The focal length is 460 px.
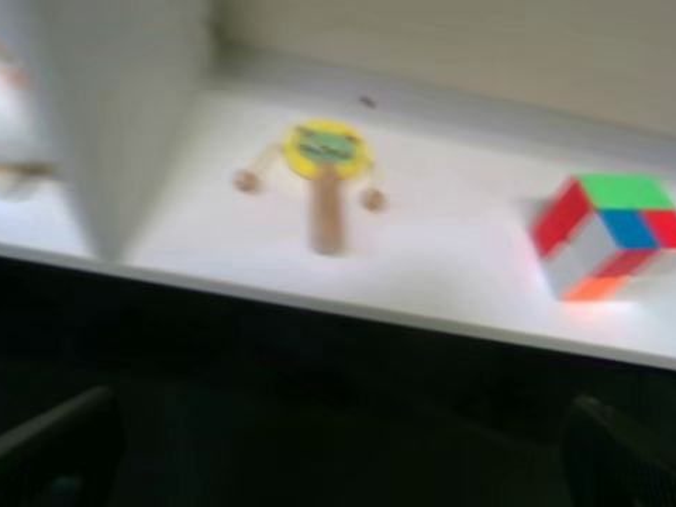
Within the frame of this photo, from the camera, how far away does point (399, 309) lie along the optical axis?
0.754ft

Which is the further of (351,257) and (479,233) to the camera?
(479,233)

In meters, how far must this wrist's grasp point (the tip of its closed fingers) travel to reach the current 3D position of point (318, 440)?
0.193

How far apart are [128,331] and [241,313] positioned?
0.071m

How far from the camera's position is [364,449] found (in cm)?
27.5

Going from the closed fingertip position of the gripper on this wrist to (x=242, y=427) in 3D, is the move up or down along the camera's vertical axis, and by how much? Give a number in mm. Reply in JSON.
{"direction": "down", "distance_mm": 71}

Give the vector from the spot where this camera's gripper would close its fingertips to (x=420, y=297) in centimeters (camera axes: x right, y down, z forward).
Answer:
(4.1, -0.9, 13.7)

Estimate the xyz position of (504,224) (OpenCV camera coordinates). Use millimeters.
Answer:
(100, -17, 276)

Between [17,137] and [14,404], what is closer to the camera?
[17,137]

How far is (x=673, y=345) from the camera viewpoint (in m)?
0.244

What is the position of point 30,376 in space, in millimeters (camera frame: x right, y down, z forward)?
(-181, 72, 270)

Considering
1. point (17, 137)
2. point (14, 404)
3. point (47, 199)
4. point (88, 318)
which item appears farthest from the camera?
point (88, 318)

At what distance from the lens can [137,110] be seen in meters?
0.211

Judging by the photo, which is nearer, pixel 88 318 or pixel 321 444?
pixel 321 444

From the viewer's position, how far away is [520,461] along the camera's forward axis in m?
0.284

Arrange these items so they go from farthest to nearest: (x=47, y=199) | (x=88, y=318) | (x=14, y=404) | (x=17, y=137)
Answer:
(x=88, y=318), (x=14, y=404), (x=47, y=199), (x=17, y=137)

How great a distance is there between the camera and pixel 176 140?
268 mm

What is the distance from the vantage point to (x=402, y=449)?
0.278 meters

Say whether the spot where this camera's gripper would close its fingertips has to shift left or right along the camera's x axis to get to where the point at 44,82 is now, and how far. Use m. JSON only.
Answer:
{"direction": "left", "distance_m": 0.096}

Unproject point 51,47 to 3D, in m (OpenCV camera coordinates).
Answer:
(-0.088, -0.063, 0.142)

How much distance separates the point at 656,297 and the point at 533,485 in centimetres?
13.4

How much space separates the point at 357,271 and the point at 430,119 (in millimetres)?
144

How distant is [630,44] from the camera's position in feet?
0.994

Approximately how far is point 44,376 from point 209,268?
0.136 meters

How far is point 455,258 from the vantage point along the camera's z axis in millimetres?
255

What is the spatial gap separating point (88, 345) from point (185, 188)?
122 mm

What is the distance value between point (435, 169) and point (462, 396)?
15.0cm
